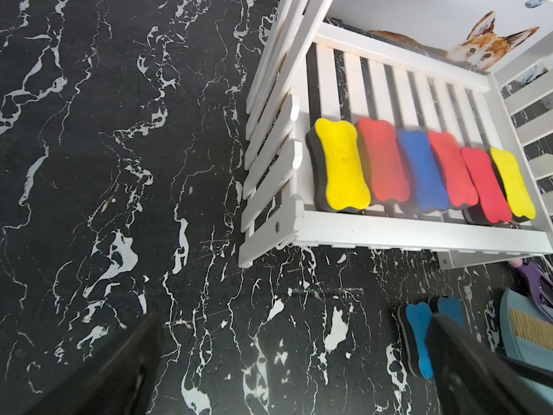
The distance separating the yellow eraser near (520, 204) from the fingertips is 283 millimeters.
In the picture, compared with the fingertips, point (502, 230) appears higher.
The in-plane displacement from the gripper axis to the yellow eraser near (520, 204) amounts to 219 millimeters to the right and 63 millimeters down.
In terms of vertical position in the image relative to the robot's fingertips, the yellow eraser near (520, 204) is further up.
